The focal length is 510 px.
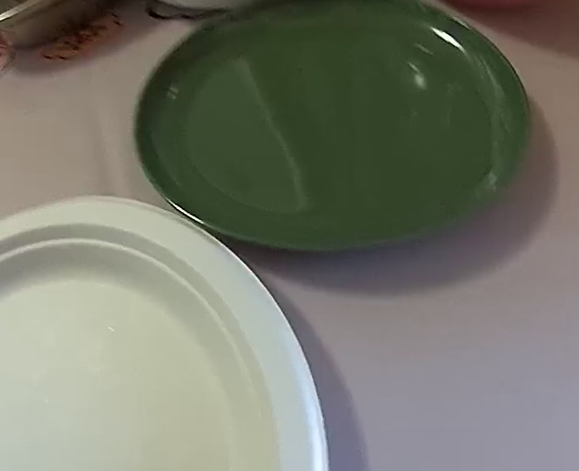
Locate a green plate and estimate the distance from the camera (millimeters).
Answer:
(335, 120), 227 millimeters

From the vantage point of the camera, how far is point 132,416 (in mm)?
172

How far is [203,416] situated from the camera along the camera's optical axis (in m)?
0.169

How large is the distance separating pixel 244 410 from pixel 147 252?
0.071 m

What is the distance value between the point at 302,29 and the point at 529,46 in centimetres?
13.0

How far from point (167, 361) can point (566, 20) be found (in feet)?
1.026

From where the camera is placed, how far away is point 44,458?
0.166 m

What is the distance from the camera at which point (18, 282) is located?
20.4 centimetres

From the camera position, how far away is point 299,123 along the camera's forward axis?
0.228 meters

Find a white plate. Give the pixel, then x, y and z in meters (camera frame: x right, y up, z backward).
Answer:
(86,459), at (-0.076, -0.080, -0.164)

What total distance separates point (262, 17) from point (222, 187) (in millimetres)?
116

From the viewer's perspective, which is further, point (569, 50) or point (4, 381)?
point (569, 50)

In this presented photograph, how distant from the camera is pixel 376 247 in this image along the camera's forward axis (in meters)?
0.198

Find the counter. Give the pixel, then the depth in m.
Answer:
(550, 376), 0.162 m

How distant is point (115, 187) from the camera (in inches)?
9.20

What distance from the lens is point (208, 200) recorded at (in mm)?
205

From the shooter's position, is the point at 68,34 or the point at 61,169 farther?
the point at 68,34

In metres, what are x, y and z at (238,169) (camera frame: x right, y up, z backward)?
(-0.021, 0.029, -0.217)

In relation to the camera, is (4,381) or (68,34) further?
(68,34)

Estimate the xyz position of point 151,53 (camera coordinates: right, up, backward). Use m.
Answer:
(-0.080, 0.115, -0.290)
